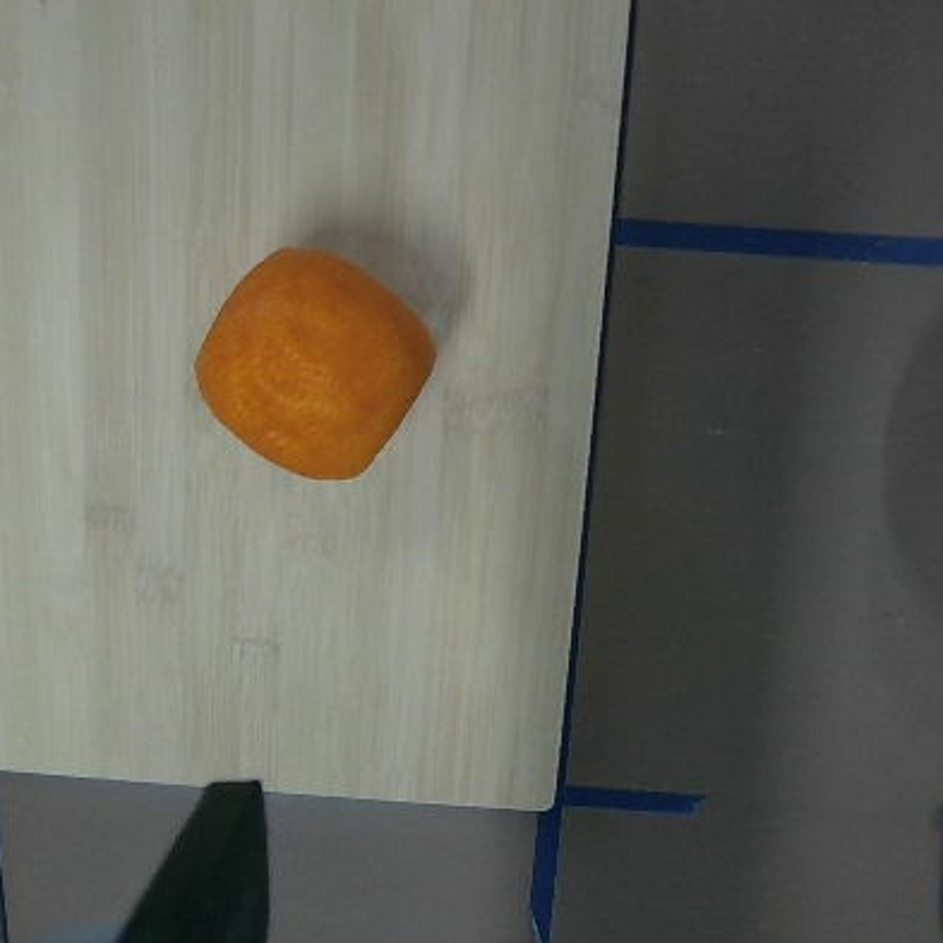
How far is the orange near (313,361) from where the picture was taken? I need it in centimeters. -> about 31.3 centimeters
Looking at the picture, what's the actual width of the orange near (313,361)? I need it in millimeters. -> about 63 millimeters
